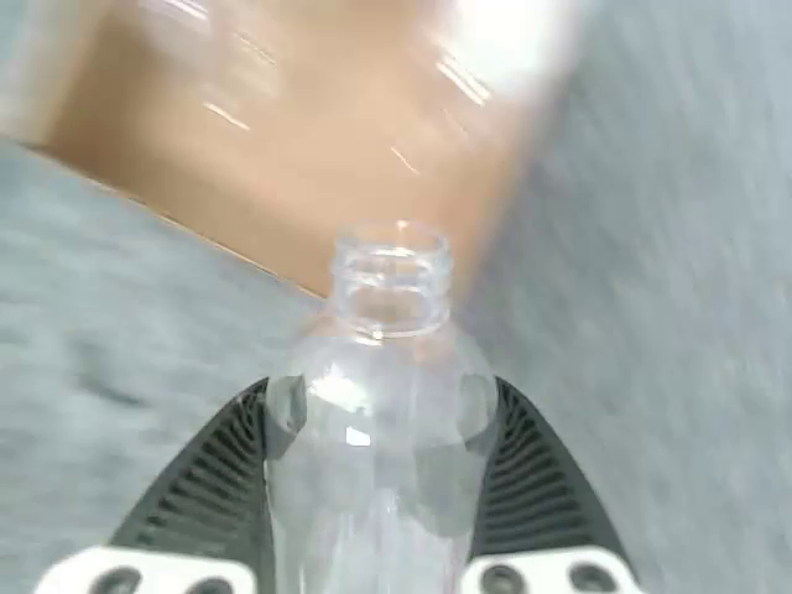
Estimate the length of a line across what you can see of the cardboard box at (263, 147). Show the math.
Physical size ≈ 20.9 cm
Edges: (41, 147), (530, 147)
Size in the image = 530 − 41 = 489 px
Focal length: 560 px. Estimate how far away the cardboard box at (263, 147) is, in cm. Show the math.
Depth = focal length × physical size ÷ size in the image = 560 × 20.9 ÷ 489 = 23.9 cm
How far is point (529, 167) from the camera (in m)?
0.260
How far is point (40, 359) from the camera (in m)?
0.227
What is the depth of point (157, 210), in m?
0.234
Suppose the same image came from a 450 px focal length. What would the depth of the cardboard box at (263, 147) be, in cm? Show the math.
Depth = focal length × physical size ÷ size in the image = 450 × 20.9 ÷ 489 = 19.2 cm
